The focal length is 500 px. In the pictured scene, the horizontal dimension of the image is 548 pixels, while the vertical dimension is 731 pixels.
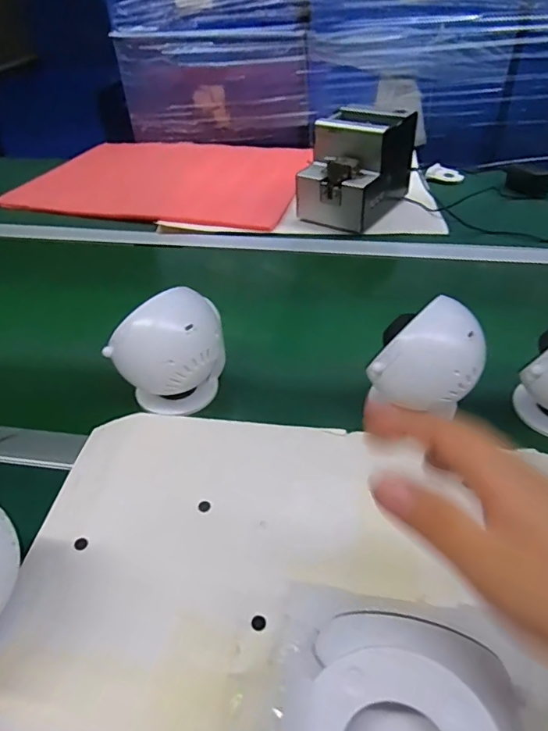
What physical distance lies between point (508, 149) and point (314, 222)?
1.792 ft

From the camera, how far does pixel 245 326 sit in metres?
1.195

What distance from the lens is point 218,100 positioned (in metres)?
1.117

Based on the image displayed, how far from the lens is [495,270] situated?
0.943 meters

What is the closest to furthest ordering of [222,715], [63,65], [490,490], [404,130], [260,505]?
[490,490] → [222,715] → [260,505] → [404,130] → [63,65]

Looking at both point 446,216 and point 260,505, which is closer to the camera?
point 260,505

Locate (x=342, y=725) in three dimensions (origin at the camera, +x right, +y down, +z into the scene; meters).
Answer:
(0.029, 0.153, 0.214)

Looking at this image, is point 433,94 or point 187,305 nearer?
point 187,305

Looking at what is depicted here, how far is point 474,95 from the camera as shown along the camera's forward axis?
1038 mm

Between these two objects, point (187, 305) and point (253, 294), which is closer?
point (187, 305)

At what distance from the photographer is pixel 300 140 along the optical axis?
114.6 cm

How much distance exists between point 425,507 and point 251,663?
0.710 ft

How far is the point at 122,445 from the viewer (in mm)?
472

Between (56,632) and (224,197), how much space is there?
0.788 meters

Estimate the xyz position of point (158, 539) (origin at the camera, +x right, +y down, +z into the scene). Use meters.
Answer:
(-0.096, 0.143, 0.416)

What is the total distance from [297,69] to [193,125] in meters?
0.262

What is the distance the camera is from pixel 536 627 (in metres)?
0.178

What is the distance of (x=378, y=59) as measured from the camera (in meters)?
1.029

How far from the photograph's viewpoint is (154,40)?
105.8cm

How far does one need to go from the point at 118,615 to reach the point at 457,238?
707 millimetres

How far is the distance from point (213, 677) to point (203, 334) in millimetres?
273

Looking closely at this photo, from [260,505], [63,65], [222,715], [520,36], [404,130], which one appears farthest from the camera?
[63,65]

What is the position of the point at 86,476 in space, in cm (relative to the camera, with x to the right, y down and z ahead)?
(-16.9, 10.0, 45.3)
